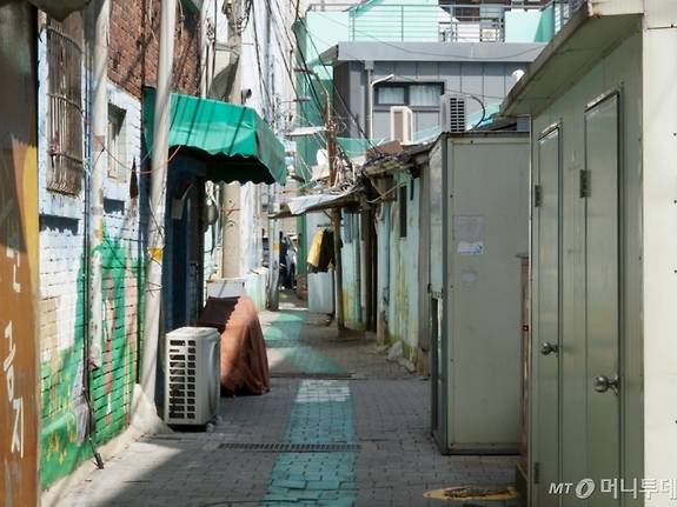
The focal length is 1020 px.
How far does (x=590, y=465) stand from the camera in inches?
189

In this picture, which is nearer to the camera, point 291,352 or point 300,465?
point 300,465

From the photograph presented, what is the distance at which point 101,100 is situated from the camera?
26.4 feet

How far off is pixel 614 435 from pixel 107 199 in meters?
5.39

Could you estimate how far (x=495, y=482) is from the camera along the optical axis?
785 centimetres

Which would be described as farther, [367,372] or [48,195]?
[367,372]

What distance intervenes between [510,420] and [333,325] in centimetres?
1576

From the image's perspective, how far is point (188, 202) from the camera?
12.7m

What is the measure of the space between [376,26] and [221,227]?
12.9 m

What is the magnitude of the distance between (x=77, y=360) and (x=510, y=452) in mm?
3780

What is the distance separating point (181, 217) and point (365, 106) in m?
18.1

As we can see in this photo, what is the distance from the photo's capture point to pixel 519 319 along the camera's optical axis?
8.82 m

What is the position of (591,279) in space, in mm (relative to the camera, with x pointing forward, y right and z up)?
(4697, 1160, -119)

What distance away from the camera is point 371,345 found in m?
19.6

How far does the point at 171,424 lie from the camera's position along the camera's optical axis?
1001 cm

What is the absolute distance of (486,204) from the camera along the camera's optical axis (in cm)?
879

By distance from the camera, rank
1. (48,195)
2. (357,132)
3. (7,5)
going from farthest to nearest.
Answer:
(357,132), (48,195), (7,5)

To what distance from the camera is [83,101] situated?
25.5ft

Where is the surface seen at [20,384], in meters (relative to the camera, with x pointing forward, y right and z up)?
(4.84, -1.52, -0.62)

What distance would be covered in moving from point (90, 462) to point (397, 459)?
102 inches

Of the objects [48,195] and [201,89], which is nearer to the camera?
[48,195]

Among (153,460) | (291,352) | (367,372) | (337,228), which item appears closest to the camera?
(153,460)

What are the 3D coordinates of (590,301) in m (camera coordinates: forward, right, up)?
(4.73, 1.16, -0.22)
